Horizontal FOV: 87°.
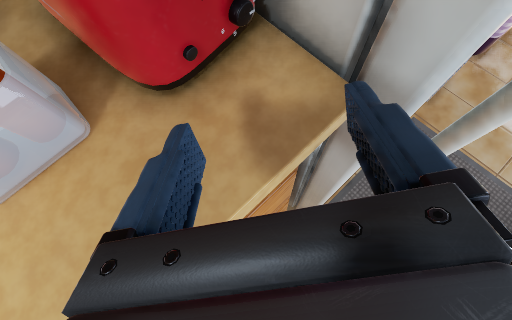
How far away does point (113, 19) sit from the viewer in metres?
0.178

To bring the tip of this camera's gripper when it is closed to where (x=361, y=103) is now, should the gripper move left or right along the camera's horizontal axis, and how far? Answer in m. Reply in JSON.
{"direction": "right", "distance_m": 0.039}

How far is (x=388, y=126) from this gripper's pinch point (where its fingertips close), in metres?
0.068

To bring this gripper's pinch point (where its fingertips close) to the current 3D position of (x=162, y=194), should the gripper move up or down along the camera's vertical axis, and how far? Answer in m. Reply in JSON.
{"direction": "down", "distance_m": 0.033}

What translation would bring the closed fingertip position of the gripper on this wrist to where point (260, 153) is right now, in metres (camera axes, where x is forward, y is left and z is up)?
(0.082, 0.003, -0.014)

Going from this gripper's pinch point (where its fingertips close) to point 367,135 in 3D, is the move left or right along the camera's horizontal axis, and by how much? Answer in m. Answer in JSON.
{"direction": "right", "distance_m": 0.035}

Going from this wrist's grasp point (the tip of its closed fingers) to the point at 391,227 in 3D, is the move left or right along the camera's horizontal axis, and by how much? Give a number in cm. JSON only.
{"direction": "right", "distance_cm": 2.2}

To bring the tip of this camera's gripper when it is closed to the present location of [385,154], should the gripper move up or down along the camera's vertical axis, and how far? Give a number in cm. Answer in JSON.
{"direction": "down", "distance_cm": 1.7}

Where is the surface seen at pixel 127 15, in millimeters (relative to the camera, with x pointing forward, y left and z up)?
(176, 84, 94)

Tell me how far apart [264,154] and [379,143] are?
0.471 ft

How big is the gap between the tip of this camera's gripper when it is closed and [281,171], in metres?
0.084

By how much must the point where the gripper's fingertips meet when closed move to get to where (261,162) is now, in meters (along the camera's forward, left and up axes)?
(0.080, 0.002, -0.021)

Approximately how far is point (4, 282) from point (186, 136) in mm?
209

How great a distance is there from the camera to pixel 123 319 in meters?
0.056

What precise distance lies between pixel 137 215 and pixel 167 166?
0.028m

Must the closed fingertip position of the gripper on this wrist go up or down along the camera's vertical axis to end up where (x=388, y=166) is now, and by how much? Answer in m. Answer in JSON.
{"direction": "down", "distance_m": 0.021}

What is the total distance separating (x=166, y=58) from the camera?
8.63 inches

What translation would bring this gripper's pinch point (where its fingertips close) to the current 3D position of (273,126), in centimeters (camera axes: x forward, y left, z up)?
(9.0, -0.9, 1.1)

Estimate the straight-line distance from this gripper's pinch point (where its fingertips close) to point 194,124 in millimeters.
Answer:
116

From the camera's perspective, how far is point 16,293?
21.1cm
